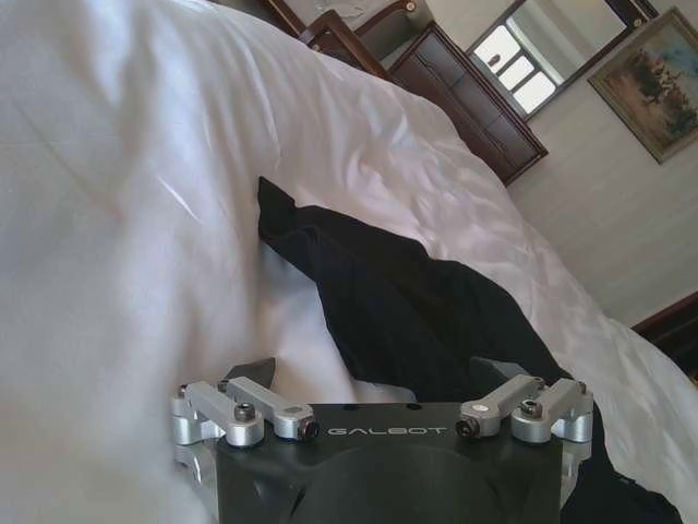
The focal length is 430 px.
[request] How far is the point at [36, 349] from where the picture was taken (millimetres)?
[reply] 125 millimetres.
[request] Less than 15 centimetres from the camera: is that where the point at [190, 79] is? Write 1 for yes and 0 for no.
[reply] 0
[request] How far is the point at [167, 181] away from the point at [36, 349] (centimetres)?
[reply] 9.6 centimetres.
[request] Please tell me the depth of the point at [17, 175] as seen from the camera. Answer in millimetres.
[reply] 136 millimetres.
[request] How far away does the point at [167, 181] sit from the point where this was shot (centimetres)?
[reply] 19.6 centimetres.
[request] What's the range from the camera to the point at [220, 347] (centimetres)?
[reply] 18.0 centimetres.
